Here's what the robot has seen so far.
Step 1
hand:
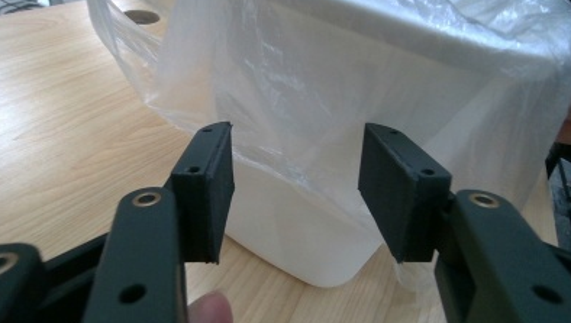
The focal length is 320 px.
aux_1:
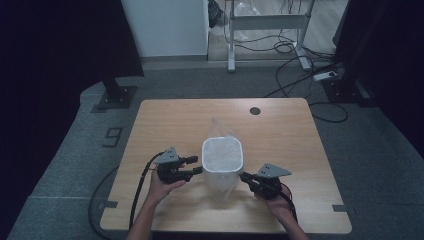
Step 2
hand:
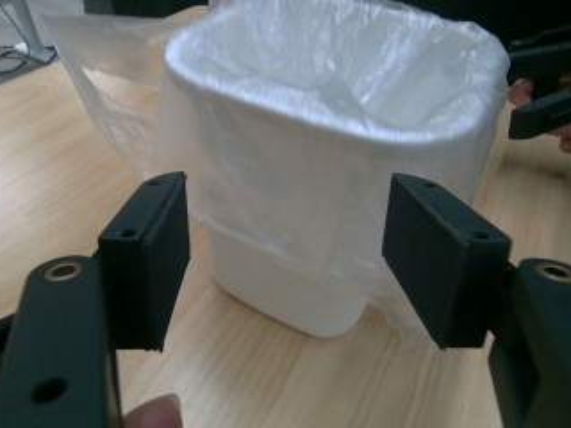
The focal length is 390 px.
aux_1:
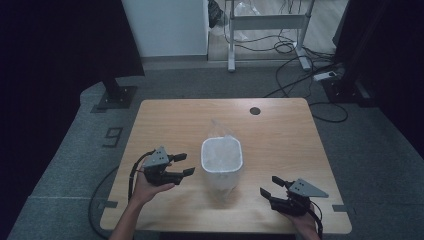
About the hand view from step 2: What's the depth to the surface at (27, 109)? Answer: 393mm
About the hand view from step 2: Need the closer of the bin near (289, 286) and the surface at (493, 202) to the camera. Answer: the bin near (289, 286)
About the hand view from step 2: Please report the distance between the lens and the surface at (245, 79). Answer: 137mm
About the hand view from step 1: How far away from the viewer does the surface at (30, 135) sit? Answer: 231mm
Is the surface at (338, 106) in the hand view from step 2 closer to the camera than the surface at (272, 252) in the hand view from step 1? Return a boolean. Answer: true
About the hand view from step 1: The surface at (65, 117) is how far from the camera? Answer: 252mm
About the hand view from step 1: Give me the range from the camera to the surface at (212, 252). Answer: 83mm
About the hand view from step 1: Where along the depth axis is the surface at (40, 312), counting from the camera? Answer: 57mm
